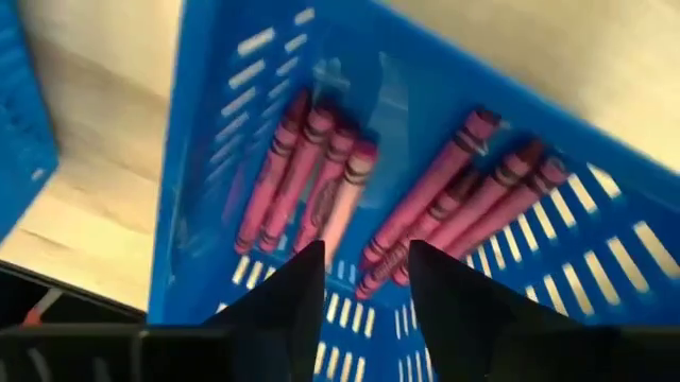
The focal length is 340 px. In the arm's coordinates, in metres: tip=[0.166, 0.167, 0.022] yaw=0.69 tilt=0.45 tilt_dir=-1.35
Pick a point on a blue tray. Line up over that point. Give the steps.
Blue tray: at (595, 264)
Spot straight below the gripper: (382, 188)
Gap right in the image ~ 0.062 m
Gap up in the image ~ 0.010 m (measured parallel to the ground, though from here the point appears below the landing spot)
Image right, in the arm's axes = (cos(yaw), sin(yaw)) = (cos(0.69), sin(0.69)) = (0.771, 0.637)
Image up, in the arm's axes = (-sin(yaw), cos(yaw)) = (-0.637, 0.771)
Move = gap right * image right + gap up * image up = 0.062 * (0.771, 0.637) + 0.010 * (-0.637, 0.771) = (0.041, 0.047) m
Target = tip + move = (0.166, 0.167) + (0.041, 0.047) = (0.207, 0.214) m
Distance to move = sqrt(0.041**2 + 0.047**2) = 0.062 m
Lined up before moving (within 0.02 m)? 0.062 >= 0.02, so no
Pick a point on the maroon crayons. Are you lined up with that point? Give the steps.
Maroon crayons: at (426, 212)
Spot straight below the gripper: (382, 188)
Gap right in the image ~ 0.018 m
Gap up in the image ~ -0.005 m
Image right, in the arm's axes = (cos(yaw), sin(yaw)) = (cos(0.69), sin(0.69)) = (0.771, 0.637)
Image up, in the arm's axes = (-sin(yaw), cos(yaw)) = (-0.637, 0.771)
Move = gap right * image right + gap up * image up = 0.018 * (0.771, 0.637) + (-0.005) * (-0.637, 0.771) = (0.017, 0.008) m
Target = tip + move = (0.166, 0.167) + (0.017, 0.008) = (0.183, 0.175) m
Distance to move = sqrt(0.017**2 + 0.008**2) = 0.019 m
Lined up (within 0.02 m)? 0.019 < 0.02, so yes
